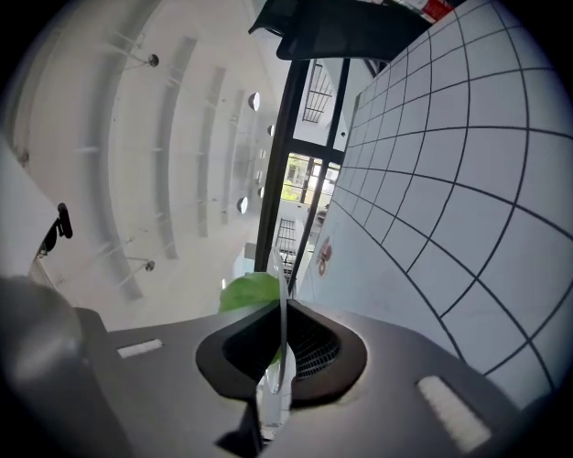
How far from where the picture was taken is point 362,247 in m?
0.29

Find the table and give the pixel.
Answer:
(468, 175)

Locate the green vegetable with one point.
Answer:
(247, 292)

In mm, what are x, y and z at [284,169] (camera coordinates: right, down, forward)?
(-10, -259, 571)

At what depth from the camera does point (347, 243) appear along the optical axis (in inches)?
14.44

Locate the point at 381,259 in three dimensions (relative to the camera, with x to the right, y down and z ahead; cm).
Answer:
(16.7, 5.4, 21.4)

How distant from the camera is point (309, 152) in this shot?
544mm

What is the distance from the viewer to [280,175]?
1.900ft

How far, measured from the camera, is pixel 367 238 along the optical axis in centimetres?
27.6

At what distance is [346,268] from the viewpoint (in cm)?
33.4

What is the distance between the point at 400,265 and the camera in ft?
0.54

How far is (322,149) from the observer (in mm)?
538
